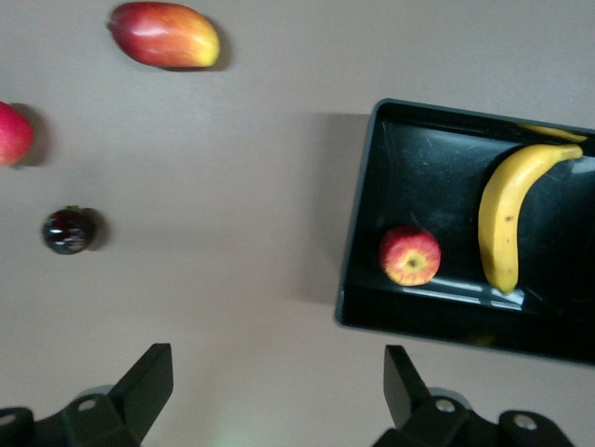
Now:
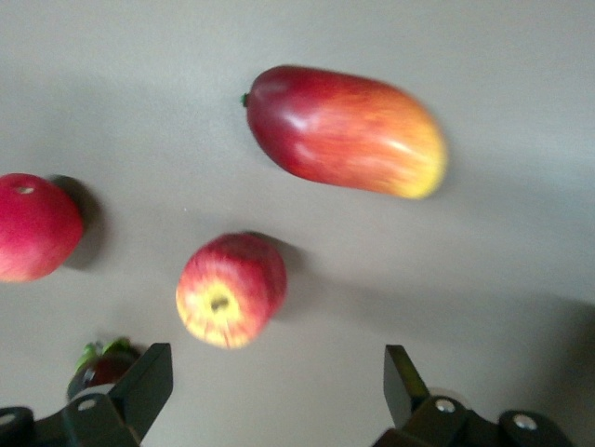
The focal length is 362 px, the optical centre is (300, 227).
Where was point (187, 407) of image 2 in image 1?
[124, 246]
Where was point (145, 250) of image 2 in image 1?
[77, 141]
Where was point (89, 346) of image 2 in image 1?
[52, 217]
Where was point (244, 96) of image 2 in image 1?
[107, 24]
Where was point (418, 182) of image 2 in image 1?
[207, 54]
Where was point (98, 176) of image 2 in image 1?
[37, 98]
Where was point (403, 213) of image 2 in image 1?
[219, 84]
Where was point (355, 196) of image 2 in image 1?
[192, 80]
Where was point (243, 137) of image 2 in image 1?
[122, 56]
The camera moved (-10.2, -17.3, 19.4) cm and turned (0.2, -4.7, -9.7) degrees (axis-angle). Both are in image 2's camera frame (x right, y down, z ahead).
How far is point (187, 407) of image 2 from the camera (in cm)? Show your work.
Match in image 1: (124, 246)
Lens distortion: small
Corrected for the turn = (124, 246) rotated by (-0.2, 4.7, 9.7) degrees = (158, 220)
Parallax in y = 220 − 407 = -187 px
Pixels from centre = 220 − 227 = -7 px
Depth = (focal length × move down − pixels from centre × move ahead) ÷ parallax = (362 × (-17.3) − (-7) × 19.4) ÷ (-187) = (-6262.6 − (-135.8)) ÷ (-187) = -6126.8 ÷ (-187) = 32.8 cm
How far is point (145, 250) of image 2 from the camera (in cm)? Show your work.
Match in image 1: (77, 141)
Lens distortion: small
Corrected for the turn = (77, 141) rotated by (-0.2, 4.7, 9.7) degrees = (133, 114)
Parallax in y = 114 − 250 = -136 px
Pixels from centre = 114 − 227 = -113 px
Depth = (focal length × move down − pixels from centre × move ahead) ÷ parallax = (362 × (-17.3) − (-113) × 19.4) ÷ (-136) = (-6262.6 − (-2192.2)) ÷ (-136) = -4070.4 ÷ (-136) = 29.9 cm
